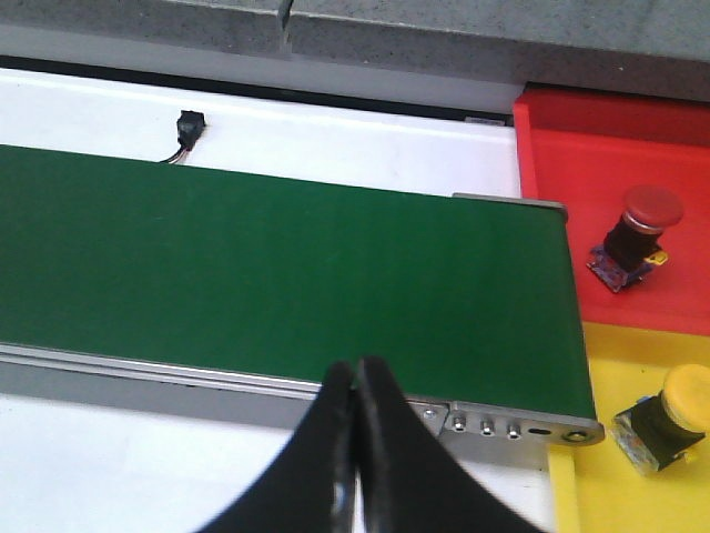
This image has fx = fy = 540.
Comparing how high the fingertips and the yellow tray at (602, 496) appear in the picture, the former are higher.
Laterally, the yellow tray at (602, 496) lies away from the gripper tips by 14.3 cm right.
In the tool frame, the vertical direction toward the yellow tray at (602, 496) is down.
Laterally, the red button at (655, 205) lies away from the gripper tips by 19.7 cm right.
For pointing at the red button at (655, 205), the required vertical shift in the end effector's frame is down.
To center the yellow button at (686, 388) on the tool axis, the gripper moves 17.2 cm right and 9.7 cm down.
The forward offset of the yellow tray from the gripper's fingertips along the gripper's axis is 15.6 cm.
